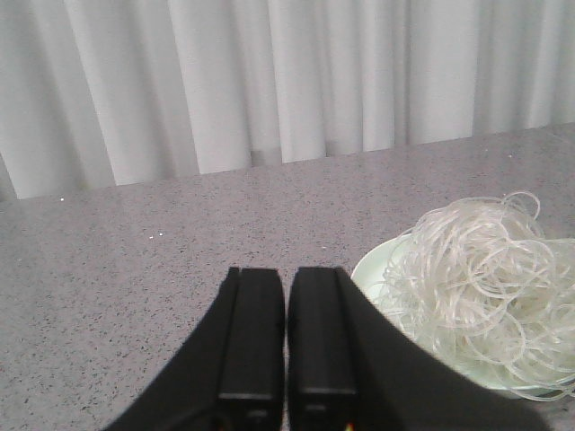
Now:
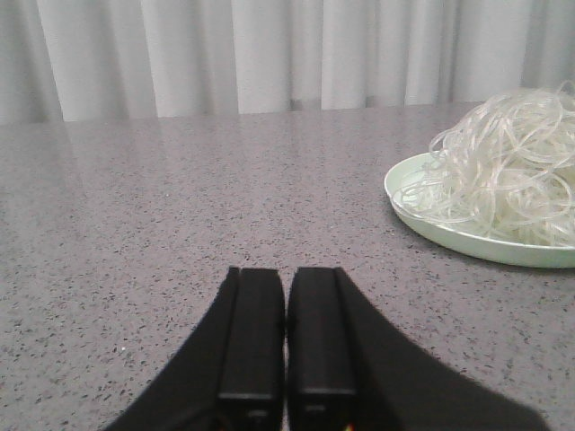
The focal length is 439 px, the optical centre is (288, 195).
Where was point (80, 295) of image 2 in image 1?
out of view
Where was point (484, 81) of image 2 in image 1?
[438, 121]
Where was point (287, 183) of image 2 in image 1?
hidden
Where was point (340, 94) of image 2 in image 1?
[299, 145]
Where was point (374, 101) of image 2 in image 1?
[333, 145]
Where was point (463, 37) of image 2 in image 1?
[414, 80]
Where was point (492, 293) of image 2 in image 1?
out of view
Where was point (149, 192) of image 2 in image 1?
[114, 307]
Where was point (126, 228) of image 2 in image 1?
[93, 368]
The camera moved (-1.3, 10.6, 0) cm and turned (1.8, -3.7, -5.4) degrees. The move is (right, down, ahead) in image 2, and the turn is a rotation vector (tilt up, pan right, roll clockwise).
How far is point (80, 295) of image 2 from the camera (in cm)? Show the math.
In image 1: out of view, so can't triangulate
Estimated depth ~ 27.1 cm
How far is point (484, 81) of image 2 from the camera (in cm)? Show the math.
In image 1: (438, 121)
Lens distortion: small
Without the rotation = (438, 121) rotated by (-1.8, 3.7, 5.4) degrees = (475, 149)
Parallax in y = 149 - 81 = 68 px
Pixels from centre = 149 - 195 = -46 px
Depth = (focal length * move down - pixels from centre * move ahead) / parallax = (439 * 10.6 - (-46) * 0) / 68 = (4653.4 - 0) / 68 = 4653.4 / 68 = 68.4 cm
